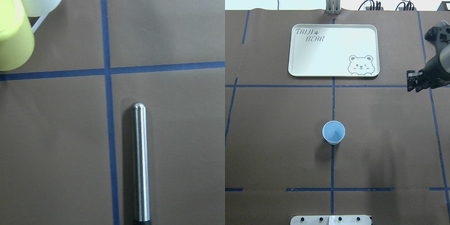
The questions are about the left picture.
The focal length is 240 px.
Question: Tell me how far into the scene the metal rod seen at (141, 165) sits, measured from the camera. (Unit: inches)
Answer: 14.3 inches.

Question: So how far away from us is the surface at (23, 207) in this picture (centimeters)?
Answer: 36.3 centimeters.

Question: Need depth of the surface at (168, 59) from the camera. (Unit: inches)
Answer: 14.9 inches.

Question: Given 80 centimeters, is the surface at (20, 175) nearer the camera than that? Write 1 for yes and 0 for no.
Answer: 1

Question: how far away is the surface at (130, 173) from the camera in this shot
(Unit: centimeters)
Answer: 37.7 centimeters.

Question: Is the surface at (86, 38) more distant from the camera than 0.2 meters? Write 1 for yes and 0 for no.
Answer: 1

